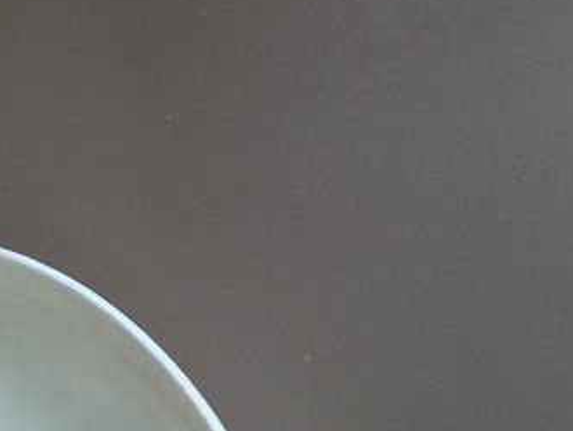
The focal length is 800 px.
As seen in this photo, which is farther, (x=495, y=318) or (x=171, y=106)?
(x=171, y=106)

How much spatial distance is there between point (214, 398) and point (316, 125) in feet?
0.22

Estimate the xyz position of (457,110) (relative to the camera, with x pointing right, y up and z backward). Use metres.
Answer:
(0.038, 0.023, -0.183)

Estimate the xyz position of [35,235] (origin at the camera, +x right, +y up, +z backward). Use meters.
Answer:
(-0.062, -0.005, -0.196)

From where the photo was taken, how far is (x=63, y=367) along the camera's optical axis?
0.573 feet

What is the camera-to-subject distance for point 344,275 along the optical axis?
0.592ft

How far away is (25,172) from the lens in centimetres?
20.0

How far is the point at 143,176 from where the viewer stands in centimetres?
19.4

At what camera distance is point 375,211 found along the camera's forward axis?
182 mm

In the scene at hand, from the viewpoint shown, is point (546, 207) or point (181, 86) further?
point (181, 86)

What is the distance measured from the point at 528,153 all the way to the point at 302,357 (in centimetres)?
6.6

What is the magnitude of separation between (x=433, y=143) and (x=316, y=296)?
4.3 cm

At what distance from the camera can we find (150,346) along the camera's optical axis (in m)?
0.17

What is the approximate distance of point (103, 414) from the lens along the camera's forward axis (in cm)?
17.2

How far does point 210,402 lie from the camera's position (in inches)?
7.10

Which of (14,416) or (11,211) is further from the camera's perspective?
(11,211)

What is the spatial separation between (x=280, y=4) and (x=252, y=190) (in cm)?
4.5

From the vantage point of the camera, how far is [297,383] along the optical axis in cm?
17.8

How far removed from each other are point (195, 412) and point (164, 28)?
0.09 m

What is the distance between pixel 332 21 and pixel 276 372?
0.270 ft

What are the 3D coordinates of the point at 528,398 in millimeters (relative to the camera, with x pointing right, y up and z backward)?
(50, -38, -169)
